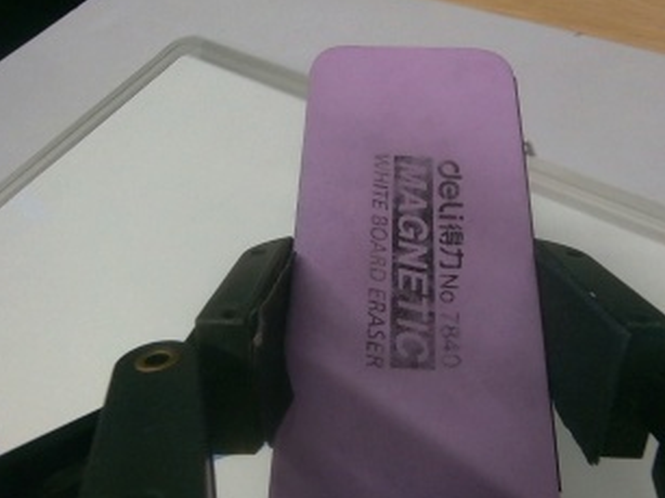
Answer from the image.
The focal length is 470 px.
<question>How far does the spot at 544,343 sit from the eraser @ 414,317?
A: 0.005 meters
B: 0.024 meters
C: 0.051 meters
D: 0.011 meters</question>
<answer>B</answer>
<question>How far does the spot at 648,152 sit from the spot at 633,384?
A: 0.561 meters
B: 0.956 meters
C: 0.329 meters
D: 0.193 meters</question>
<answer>D</answer>
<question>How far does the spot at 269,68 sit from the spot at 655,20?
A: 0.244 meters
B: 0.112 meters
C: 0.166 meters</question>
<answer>A</answer>
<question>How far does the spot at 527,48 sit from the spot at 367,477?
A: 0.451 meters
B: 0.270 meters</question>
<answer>B</answer>
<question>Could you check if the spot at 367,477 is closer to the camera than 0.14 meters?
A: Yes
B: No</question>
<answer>A</answer>
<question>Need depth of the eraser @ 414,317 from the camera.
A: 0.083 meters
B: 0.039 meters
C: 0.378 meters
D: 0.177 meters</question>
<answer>A</answer>
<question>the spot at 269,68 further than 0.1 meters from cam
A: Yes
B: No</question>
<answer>A</answer>
